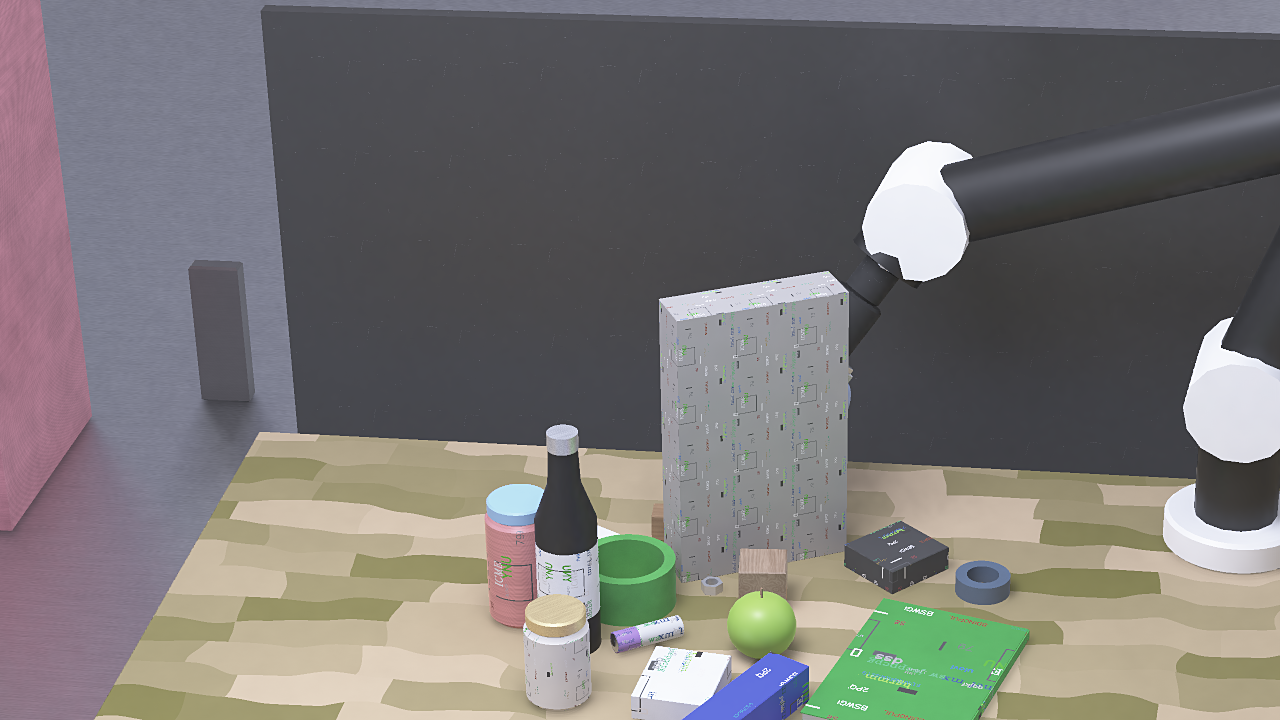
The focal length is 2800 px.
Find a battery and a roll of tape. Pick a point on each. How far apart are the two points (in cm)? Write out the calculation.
Battery: pixel (647, 634), depth ≈ 269.7 cm
Roll of tape: pixel (982, 582), depth ≈ 280.0 cm
Offset across the image ≈ 33.8 cm
Depth offset = 280.0 − 269.7 = 10.3 cm
Total distance = √(offset across the image² + depth offset²) = √(33.8² + 10.3²) = 35.3 cm
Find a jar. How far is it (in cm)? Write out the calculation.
Location: (557, 652)
Edges: (524, 653), (589, 651)
Apparent span = √((589 − 524)² + (653 − 651)²) = 65 px
Real span ≈ 6.0 cm
Depth = focal length × real span / apparent span = 2800 × 6.0 / 65 = 258.5 cm
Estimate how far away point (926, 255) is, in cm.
285.3
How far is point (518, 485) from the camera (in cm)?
273.2
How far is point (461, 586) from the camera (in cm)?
281.7
